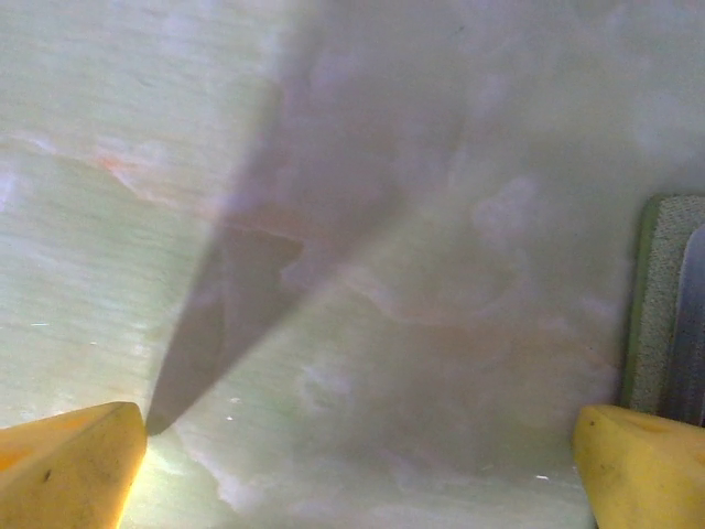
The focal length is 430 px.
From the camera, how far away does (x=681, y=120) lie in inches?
3.28

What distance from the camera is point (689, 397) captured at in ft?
0.296

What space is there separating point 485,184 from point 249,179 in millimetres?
47

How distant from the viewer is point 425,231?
0.088m

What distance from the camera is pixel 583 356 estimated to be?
9.1cm

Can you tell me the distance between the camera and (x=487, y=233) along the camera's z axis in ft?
0.287

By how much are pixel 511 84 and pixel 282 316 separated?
65mm

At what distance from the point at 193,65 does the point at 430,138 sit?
0.048 m

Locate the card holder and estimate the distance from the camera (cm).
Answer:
(661,298), 8.9 cm

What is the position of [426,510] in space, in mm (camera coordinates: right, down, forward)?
(17, 56, 98)

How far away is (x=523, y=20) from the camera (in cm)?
8.1

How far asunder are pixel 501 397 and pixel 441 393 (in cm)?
1.3

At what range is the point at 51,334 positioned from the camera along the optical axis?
9.3 cm

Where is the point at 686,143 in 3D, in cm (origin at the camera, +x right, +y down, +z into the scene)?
(6.6, -2.4, 8.4)

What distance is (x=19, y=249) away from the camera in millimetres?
90
